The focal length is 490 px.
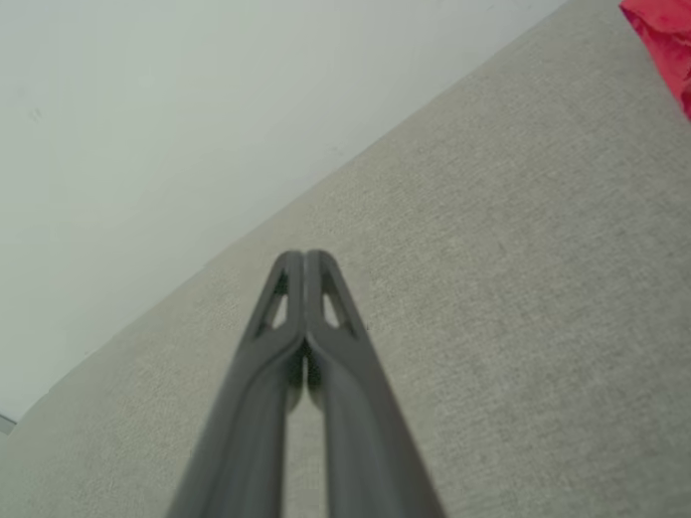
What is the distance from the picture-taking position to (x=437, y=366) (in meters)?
0.23

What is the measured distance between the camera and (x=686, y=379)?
0.543 ft

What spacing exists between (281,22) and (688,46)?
444 millimetres

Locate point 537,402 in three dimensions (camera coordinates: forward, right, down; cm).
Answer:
(19.0, 7.1, 5.3)

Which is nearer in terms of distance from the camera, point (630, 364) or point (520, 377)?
point (630, 364)

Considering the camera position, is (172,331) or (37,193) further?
(37,193)

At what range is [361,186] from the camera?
397 mm

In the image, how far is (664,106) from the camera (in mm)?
239

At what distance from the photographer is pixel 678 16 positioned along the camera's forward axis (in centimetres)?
23.2

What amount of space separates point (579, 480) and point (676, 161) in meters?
0.14

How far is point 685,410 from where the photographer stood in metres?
0.16

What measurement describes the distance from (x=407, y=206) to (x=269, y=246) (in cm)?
16.1

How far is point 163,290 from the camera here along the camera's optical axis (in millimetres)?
812

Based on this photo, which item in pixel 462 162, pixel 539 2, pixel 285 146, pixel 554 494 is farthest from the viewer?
pixel 285 146

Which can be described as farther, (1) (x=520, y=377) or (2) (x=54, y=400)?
(2) (x=54, y=400)

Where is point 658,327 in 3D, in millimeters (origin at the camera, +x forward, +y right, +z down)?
(180, 109, 24)

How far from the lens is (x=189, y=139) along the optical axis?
2.123ft

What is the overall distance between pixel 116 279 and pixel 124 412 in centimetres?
45.0

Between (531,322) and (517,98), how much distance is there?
0.581 feet

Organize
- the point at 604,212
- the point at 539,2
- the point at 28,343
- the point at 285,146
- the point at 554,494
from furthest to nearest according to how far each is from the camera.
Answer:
the point at 28,343 > the point at 285,146 > the point at 539,2 > the point at 604,212 > the point at 554,494

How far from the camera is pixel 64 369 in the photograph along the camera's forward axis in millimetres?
945

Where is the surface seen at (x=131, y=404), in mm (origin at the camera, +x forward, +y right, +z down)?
(411, -186, 126)
